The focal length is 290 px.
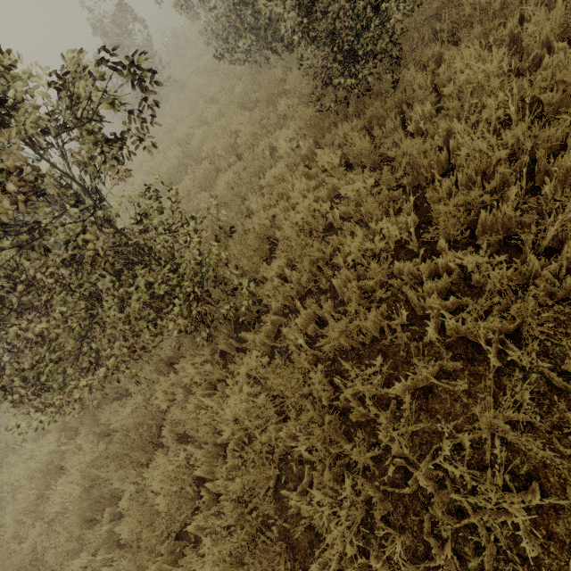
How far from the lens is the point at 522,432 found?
230cm

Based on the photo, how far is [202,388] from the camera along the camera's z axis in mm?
4109

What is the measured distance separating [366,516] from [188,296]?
2647 mm

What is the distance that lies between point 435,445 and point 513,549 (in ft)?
2.47

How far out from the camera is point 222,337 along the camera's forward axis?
430cm

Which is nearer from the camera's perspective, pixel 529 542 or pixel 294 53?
pixel 529 542

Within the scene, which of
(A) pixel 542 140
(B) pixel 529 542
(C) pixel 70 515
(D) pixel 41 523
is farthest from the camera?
(D) pixel 41 523

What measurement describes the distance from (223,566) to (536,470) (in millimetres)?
2788

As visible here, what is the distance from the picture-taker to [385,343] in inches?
120

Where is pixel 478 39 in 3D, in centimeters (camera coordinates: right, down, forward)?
(263, -335, 389)

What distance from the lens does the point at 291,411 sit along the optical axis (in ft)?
10.4

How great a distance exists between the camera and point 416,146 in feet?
11.9

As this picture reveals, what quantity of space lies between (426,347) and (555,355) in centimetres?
98

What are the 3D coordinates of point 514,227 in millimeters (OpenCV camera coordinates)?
(2356, -602, 2939)

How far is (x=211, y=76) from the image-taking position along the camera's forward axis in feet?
38.5

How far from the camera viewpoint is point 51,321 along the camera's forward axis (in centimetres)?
284

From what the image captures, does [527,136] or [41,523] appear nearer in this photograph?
[527,136]

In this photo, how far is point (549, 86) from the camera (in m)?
3.25

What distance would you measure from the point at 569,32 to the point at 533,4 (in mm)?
711

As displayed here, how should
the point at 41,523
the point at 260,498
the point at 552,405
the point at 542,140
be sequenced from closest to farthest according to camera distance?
the point at 552,405
the point at 260,498
the point at 542,140
the point at 41,523

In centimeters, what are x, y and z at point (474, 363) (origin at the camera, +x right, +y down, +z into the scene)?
(178, 74, 269)

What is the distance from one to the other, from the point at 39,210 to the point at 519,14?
6.63 meters

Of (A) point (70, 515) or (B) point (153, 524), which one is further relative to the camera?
(A) point (70, 515)
